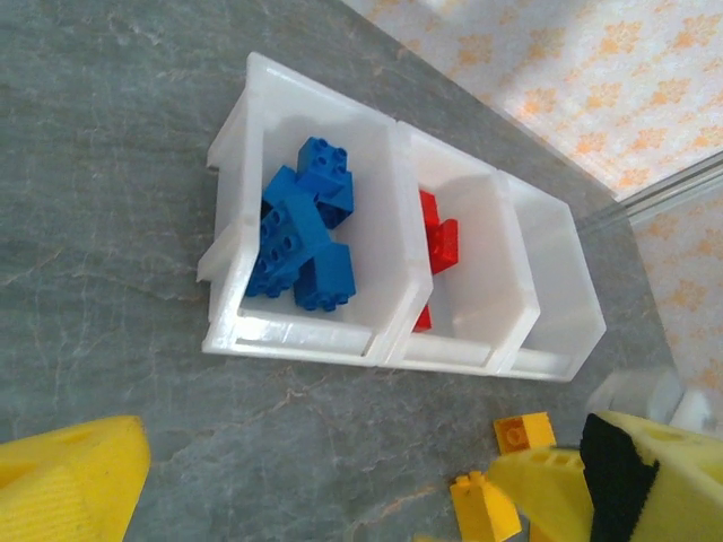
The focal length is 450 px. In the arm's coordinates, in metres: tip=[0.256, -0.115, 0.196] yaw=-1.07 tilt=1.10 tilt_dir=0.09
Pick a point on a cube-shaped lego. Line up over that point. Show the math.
Cube-shaped lego: pixel (525, 431)
Where the gripper would land: (142, 482)
Gap right in the picture: about 0.283 m
Gap up in the picture: about 0.045 m
Picture right, in the arm's axes = (cos(yaw), sin(yaw)) = (cos(-1.07), sin(-1.07)) = (0.480, -0.877)
Picture up, in the arm's axes = (-sin(yaw), cos(yaw)) = (0.877, 0.480)
Move = gap right * picture right + gap up * picture up = 0.283 * (0.480, -0.877) + 0.045 * (0.877, 0.480) = (0.175, -0.227) m
Goal = tip + move = (0.256, -0.115) + (0.175, -0.227) = (0.431, -0.342) m
Distance to move = sqrt(0.175^2 + (-0.227)^2) = 0.287 m
Already lined up (within 0.02 m)? 0.287 >= 0.02, so no
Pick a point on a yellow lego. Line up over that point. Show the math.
Yellow lego: pixel (488, 518)
Where the gripper would land: (142, 482)
Gap right in the picture: about 0.225 m
Gap up in the picture: about -0.018 m
Picture right, in the arm's axes = (cos(yaw), sin(yaw)) = (cos(-1.07), sin(-1.07)) = (0.480, -0.877)
Picture up, in the arm's axes = (-sin(yaw), cos(yaw)) = (0.877, 0.480)
Move = gap right * picture right + gap up * picture up = 0.225 * (0.480, -0.877) + (-0.018) * (0.877, 0.480) = (0.092, -0.206) m
Goal = tip + move = (0.256, -0.115) + (0.092, -0.206) = (0.348, -0.321) m
Distance to move = sqrt(0.092^2 + (-0.206)^2) = 0.226 m
Already lined up (within 0.02 m)? 0.226 >= 0.02, so no
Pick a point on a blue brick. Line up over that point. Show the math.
Blue brick: pixel (324, 285)
Where the gripper would land: (142, 482)
Gap right in the picture: about 0.082 m
Gap up in the picture: about 0.122 m
Picture right, in the arm's axes = (cos(yaw), sin(yaw)) = (cos(-1.07), sin(-1.07)) = (0.480, -0.877)
Picture up, in the arm's axes = (-sin(yaw), cos(yaw)) = (0.877, 0.480)
Move = gap right * picture right + gap up * picture up = 0.082 * (0.480, -0.877) + 0.122 * (0.877, 0.480) = (0.146, -0.013) m
Goal = tip + move = (0.256, -0.115) + (0.146, -0.013) = (0.402, -0.128) m
Distance to move = sqrt(0.146^2 + (-0.013)^2) = 0.147 m
Already lined up (within 0.02 m)? 0.147 >= 0.02, so no
